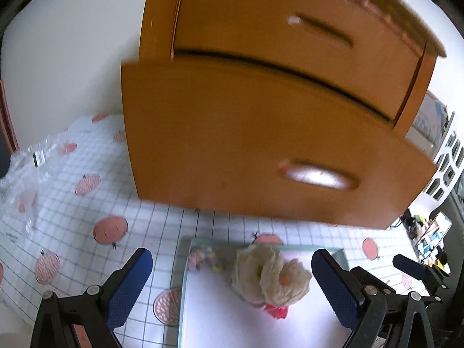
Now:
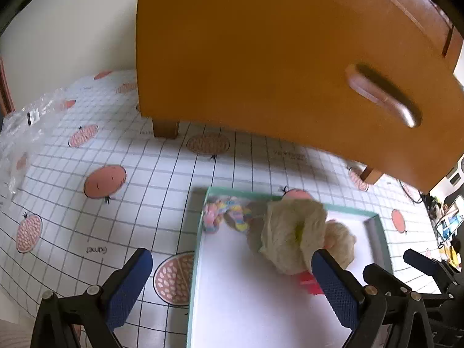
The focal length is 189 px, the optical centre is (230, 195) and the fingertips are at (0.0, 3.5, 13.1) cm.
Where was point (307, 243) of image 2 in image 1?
[264, 280]
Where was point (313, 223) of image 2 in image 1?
[270, 265]
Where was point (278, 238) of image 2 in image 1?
[242, 277]
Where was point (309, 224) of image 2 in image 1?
[267, 266]
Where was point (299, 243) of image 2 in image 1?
[259, 280]
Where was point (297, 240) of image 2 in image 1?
[258, 277]
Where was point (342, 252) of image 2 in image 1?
[296, 286]
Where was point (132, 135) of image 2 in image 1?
[130, 188]
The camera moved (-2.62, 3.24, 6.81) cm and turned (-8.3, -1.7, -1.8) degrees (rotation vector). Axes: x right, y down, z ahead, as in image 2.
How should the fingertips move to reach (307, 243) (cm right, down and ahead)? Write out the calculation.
In image 1: (264, 280)
Lens distortion: too large to triangulate
Estimated depth ≈ 17.0 cm
Right of the camera ≈ 7.5 cm
Down from the camera ≈ 4.7 cm
From the fingertips = (right, down, depth) − fingertips = (7.5, 4.7, 17.0) − (0.0, 3.5, 13.1) = (7.5, 1.2, 3.9) cm
Between the fingers? no
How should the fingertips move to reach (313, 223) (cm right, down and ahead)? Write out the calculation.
In image 1: (270, 265)
Lens distortion: too large to triangulate
Estimated depth ≈ 17.5 cm
Right of the camera ≈ 8.3 cm
Down from the camera ≈ 2.9 cm
From the fingertips = (right, down, depth) − fingertips = (8.3, 2.9, 17.5) − (0.0, 3.5, 13.1) = (8.3, -0.6, 4.4) cm
Between the fingers? no
